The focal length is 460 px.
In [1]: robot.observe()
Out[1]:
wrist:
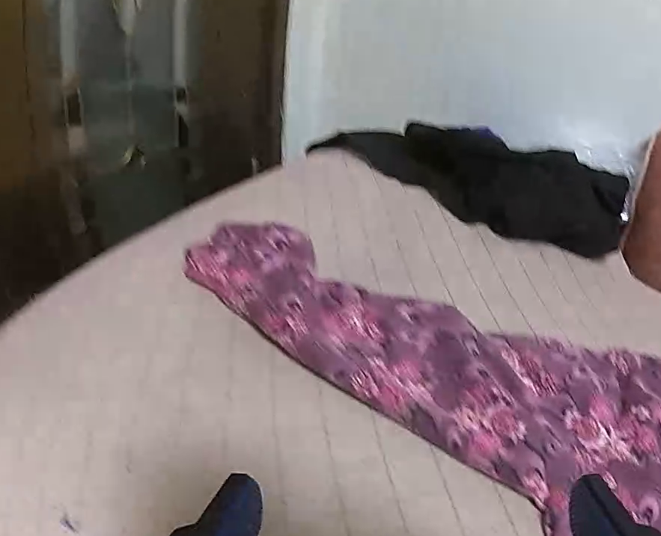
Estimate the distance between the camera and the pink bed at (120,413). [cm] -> Around 31.5cm.
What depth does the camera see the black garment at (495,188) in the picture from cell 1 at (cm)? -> It's roughly 55.8cm from the lens.
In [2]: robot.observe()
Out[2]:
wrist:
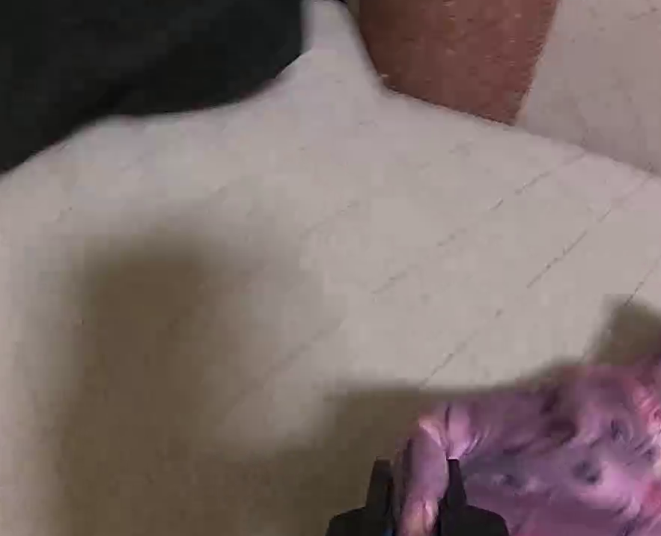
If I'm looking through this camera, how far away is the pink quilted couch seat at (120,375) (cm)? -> Depth: 14.8cm.
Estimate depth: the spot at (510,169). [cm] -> 21.7cm, roughly.
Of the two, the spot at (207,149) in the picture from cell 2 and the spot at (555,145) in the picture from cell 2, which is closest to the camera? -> The spot at (207,149) in the picture from cell 2, I think.
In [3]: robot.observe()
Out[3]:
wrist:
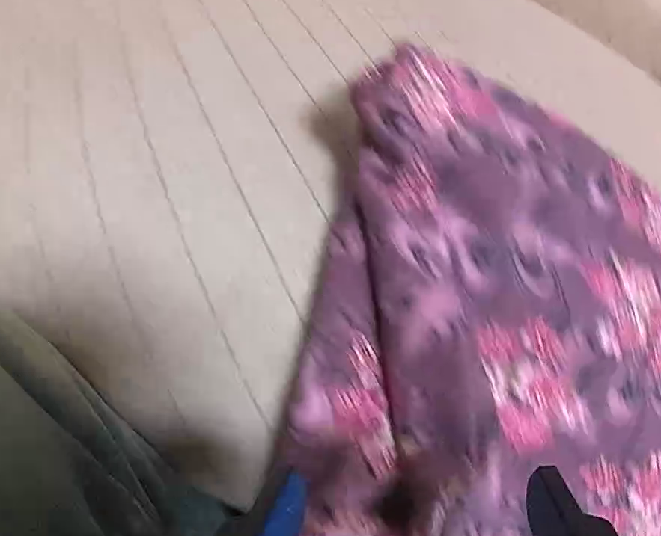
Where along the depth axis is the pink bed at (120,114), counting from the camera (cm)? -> It's roughly 25.0cm from the lens.
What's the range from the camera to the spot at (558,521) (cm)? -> The spot at (558,521) sits about 7.4cm away.
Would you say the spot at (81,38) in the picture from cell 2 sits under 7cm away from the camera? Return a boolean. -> false
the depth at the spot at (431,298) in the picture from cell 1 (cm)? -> 43.8cm from the camera.
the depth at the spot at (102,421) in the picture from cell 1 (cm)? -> 30.8cm from the camera.
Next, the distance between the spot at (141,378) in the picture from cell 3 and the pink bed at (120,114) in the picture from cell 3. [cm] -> It comes to 16.3cm.
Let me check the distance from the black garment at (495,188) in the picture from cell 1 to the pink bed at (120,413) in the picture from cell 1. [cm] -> About 49.1cm, straight-line.
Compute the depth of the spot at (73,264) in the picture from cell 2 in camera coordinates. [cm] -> Estimated at 16.9cm.
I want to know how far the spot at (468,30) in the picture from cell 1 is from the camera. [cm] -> Depth: 82.4cm.
